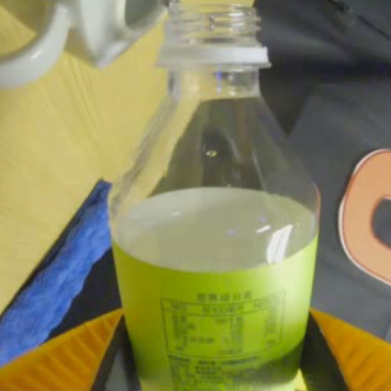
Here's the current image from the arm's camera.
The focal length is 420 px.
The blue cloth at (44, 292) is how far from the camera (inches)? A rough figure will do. Roughly 21 inches
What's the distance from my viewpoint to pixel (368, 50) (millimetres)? Roughly 785 millimetres
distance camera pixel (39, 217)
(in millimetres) Roughly 399 millimetres
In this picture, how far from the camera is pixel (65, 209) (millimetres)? Roughly 486 millimetres
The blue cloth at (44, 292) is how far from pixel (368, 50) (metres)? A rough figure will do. Roughly 0.82 metres
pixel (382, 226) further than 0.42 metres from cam Yes
